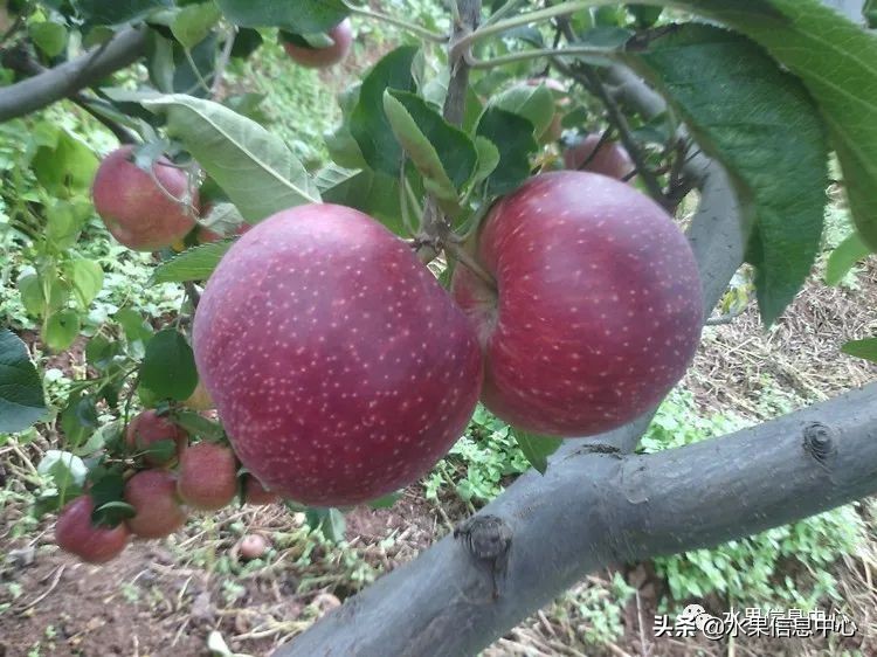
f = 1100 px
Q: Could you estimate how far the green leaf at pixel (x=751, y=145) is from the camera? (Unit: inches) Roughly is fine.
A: 11in.
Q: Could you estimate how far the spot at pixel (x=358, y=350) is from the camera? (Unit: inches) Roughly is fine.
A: 12in.
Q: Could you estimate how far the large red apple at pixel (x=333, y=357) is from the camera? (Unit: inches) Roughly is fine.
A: 12in.
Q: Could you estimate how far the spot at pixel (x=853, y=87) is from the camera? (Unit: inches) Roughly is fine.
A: 11in.
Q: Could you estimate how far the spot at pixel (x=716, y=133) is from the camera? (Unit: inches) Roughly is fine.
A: 12in.
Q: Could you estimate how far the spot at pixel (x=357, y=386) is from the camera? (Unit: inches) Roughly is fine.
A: 12in.
